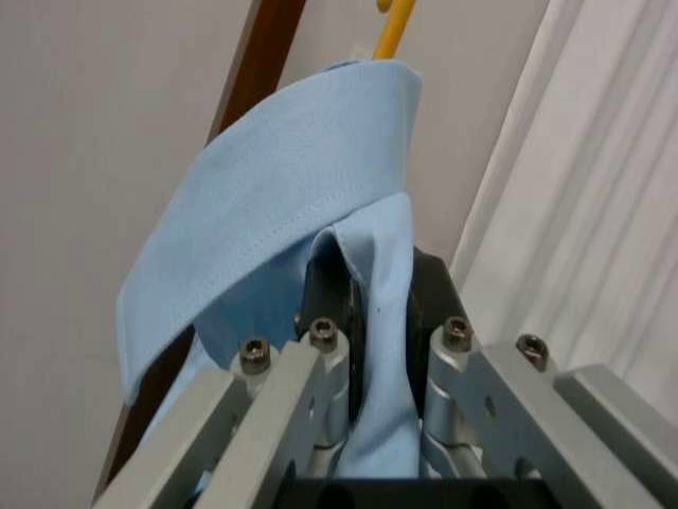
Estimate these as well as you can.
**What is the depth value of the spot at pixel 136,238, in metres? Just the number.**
0.402

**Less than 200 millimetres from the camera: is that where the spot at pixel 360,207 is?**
yes

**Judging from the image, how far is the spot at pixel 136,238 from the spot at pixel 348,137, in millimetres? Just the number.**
368

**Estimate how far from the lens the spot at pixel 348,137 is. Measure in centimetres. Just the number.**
12.2

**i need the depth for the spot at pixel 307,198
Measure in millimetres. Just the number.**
121

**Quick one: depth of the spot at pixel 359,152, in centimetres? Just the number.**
12.2

